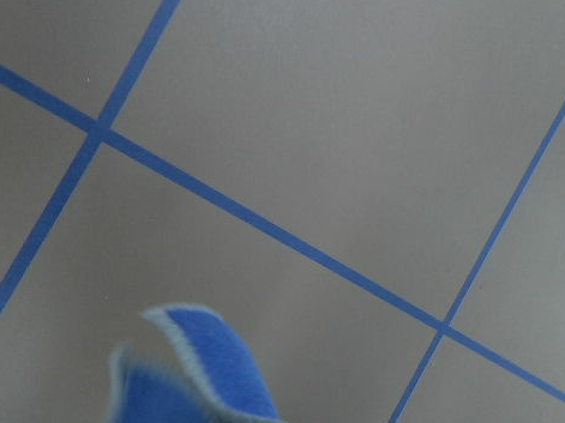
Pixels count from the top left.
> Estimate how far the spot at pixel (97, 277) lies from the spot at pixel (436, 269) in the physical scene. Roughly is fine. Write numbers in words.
thirty-two centimetres
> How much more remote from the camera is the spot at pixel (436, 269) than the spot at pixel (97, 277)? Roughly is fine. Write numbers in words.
sixteen centimetres
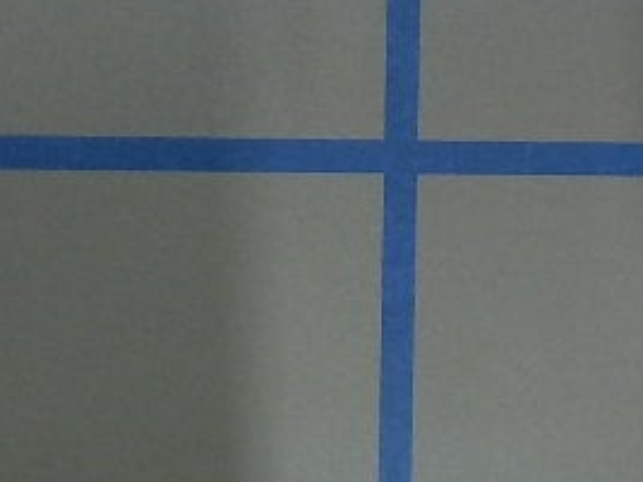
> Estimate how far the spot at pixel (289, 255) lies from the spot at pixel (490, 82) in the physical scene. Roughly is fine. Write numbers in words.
eight centimetres
